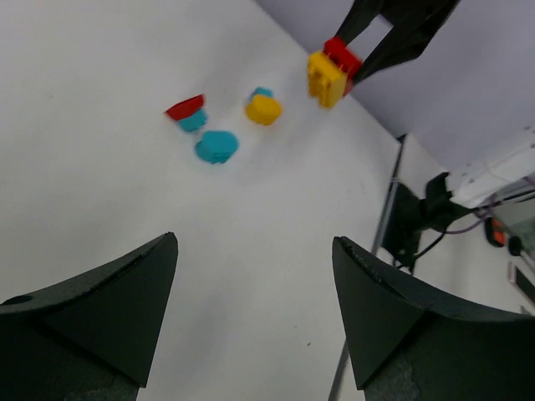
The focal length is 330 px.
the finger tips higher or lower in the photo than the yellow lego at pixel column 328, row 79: lower
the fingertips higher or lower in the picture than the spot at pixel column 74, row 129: lower
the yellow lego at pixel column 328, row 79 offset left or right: 5.8 centimetres right
